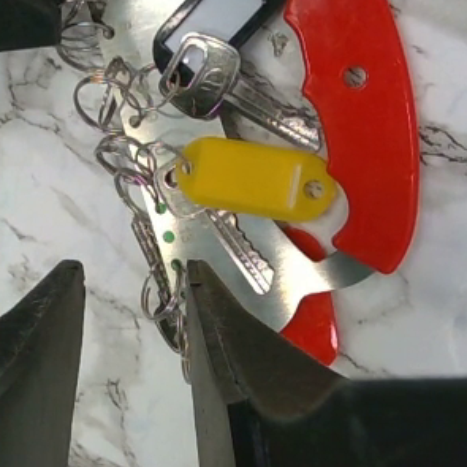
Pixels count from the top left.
### For the red curved handle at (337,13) to be kept by the crop, which half of the frame should be trimmed off, right or left?
A) left B) right
A) left

### If a level laser beam moves upward across the image from its bottom, which of the red curved handle or the yellow-headed key at (236,176) does it cross first?
A) the red curved handle B) the yellow-headed key
B) the yellow-headed key

### Turn the image a quarter turn counterclockwise. Which of the red curved handle or the yellow-headed key at (236,176) would then be further right?
A) the red curved handle B) the yellow-headed key
B) the yellow-headed key

### Which has fewer pixel columns between it and the image's left edge: the red curved handle or the yellow-headed key at (236,176)?
A) the yellow-headed key B) the red curved handle
A) the yellow-headed key

